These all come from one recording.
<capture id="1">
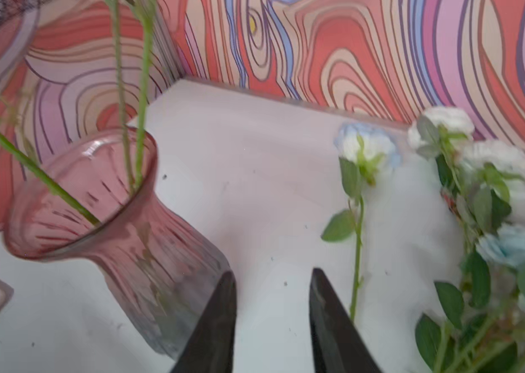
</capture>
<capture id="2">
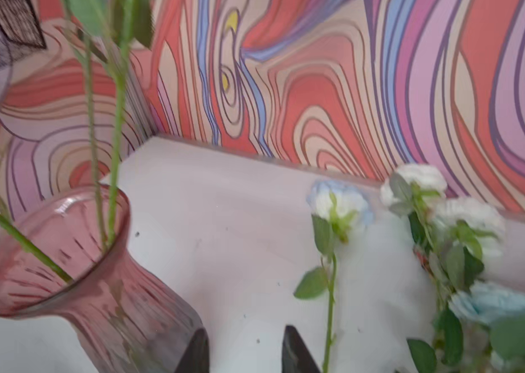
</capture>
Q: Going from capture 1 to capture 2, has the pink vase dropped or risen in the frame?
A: Dropped.
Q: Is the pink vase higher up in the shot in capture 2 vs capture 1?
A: No.
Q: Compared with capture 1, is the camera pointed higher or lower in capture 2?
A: Higher.
